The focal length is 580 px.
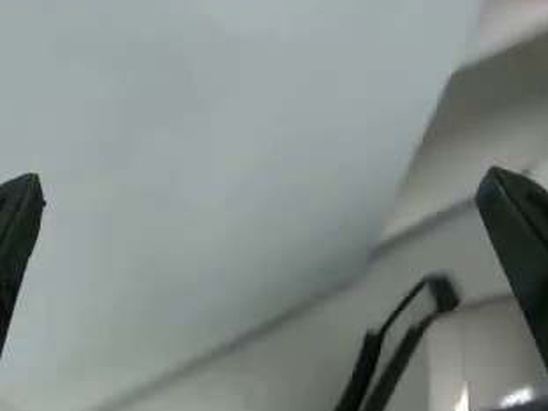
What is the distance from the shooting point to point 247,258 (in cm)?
42.5

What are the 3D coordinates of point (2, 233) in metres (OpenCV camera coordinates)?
(-0.051, 0.005, 0.103)

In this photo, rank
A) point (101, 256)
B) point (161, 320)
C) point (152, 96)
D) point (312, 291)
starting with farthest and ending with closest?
point (312, 291) > point (161, 320) > point (101, 256) > point (152, 96)

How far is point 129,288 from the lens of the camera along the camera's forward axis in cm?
35.7

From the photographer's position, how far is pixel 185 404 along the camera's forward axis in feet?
2.153

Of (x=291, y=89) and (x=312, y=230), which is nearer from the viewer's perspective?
(x=291, y=89)

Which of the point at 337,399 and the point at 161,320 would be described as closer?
the point at 161,320

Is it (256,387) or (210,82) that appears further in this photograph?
(256,387)

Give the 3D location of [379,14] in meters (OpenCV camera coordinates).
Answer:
(0.048, -0.088, 0.275)

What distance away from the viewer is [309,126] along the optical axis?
32.1 cm

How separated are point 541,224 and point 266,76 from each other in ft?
0.563

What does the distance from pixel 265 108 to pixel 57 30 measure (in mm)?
121

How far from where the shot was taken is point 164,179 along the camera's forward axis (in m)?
0.282

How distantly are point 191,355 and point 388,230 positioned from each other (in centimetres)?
27.2

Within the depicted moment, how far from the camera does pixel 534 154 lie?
73.6 cm

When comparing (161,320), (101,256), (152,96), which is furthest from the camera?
(161,320)

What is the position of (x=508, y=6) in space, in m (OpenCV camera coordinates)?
(0.177, -0.151, 0.458)

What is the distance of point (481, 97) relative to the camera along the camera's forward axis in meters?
0.763

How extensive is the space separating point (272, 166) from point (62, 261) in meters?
0.127

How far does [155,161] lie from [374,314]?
532 millimetres

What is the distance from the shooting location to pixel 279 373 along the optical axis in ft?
2.256

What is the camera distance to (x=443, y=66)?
0.354 metres

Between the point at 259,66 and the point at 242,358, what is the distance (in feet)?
1.652
